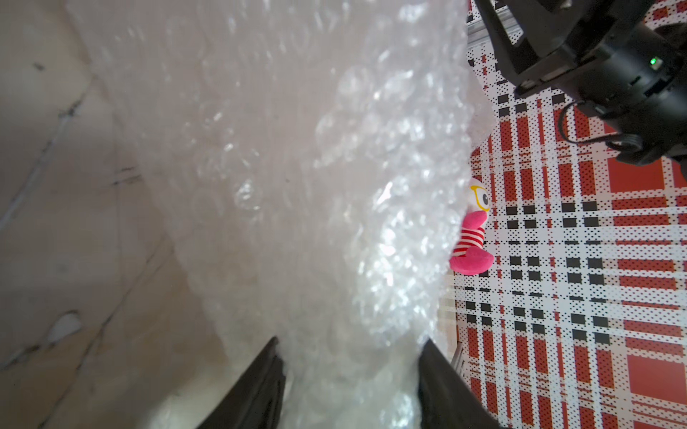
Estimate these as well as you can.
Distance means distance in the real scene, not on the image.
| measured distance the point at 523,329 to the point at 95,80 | 73 cm |
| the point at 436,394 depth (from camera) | 7 cm |
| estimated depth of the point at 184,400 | 9 cm |
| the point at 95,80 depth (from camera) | 7 cm |
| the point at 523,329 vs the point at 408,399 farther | The point at 523,329 |
